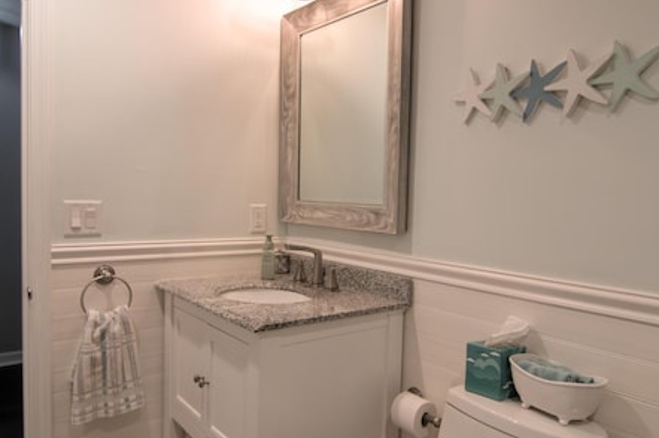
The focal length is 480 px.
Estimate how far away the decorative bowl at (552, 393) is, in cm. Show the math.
Edge pixels: (510, 368), (601, 399)
Actual span ≈ 21.7 cm
Apparent span = √((601 − 510)² + (399 − 368)²) = 96 px
Depth = focal length × actual span ÷ apparent span = 480 × 21.7 ÷ 96 = 108.5 cm
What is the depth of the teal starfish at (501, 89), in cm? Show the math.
Edge pixels: (498, 63), (497, 121)
Actual span ≈ 16.9 cm
Apparent span = √((498 − 497)² + (121 − 63)²) = 58 px
Depth = focal length × actual span ÷ apparent span = 480 × 16.9 ÷ 58 = 139.9 cm
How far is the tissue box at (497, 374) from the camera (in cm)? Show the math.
Edge pixels: (465, 350), (525, 350)
Actual span ≈ 15.5 cm
Apparent span = 525 − 465 = 60 px
Depth = focal length × actual span ÷ apparent span = 480 × 15.5 ÷ 60 = 124.0 cm
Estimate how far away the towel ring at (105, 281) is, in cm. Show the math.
Edge pixels: (79, 295), (133, 295)
Actual span ≈ 20.2 cm
Apparent span = 133 − 79 = 54 px
Depth = focal length × actual span ÷ apparent span = 480 × 20.2 ÷ 54 = 179.6 cm
